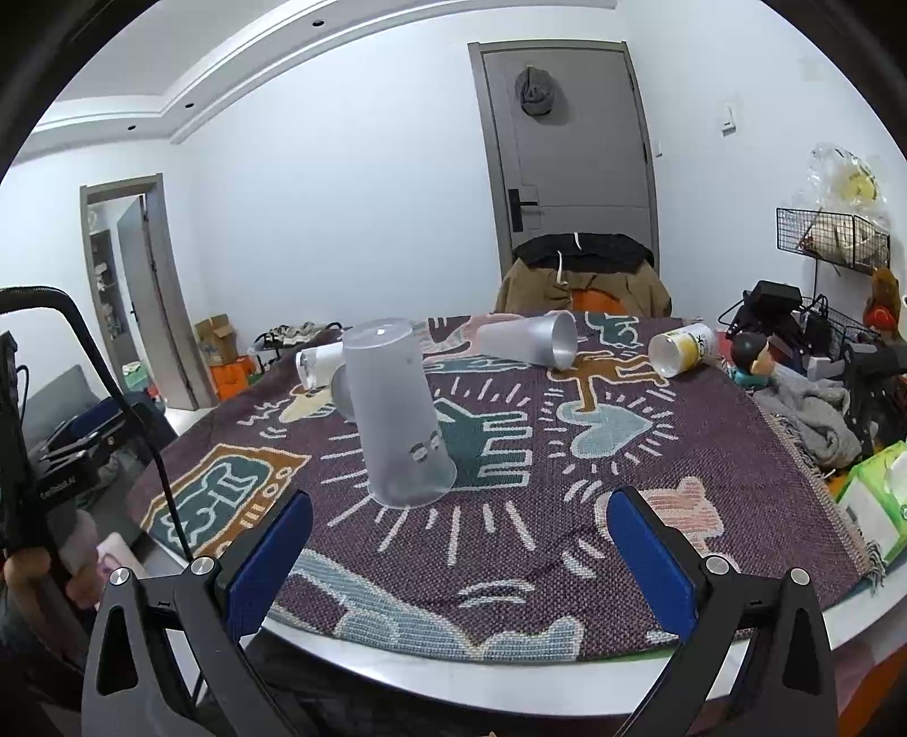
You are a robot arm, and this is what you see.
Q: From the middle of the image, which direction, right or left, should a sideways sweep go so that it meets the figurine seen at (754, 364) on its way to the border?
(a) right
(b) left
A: a
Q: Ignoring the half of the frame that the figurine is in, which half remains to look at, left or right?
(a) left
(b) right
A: a
